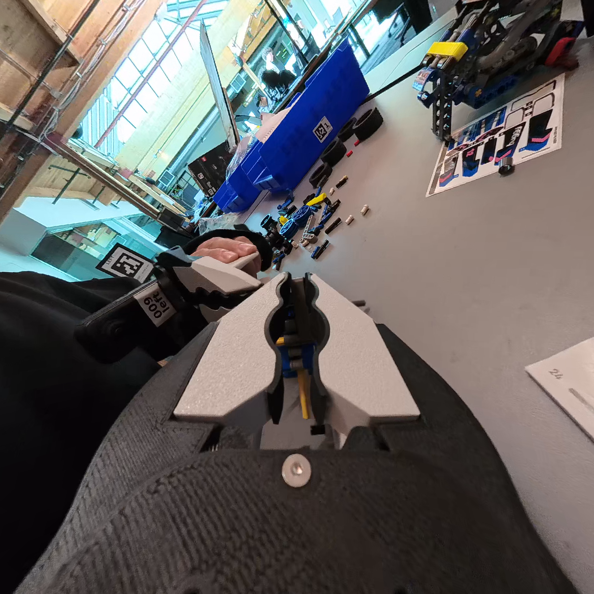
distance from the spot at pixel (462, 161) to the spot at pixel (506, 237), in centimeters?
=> 10.1 cm
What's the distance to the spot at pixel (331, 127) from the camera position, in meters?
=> 0.527 m
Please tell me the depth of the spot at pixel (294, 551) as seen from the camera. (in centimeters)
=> 4.0 cm
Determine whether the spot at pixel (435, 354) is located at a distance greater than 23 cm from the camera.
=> No
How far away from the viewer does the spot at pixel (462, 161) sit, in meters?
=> 0.204 m
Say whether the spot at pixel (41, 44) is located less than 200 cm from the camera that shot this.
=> No
